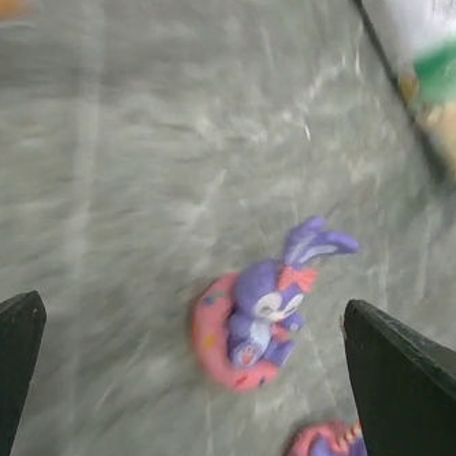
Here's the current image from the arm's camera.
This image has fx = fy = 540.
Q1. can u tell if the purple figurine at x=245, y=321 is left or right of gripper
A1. Easy: right.

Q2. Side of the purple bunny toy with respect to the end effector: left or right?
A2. Right for the purple bunny toy.

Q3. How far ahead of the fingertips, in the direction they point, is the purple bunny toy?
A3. Roughly 0.065 meters.

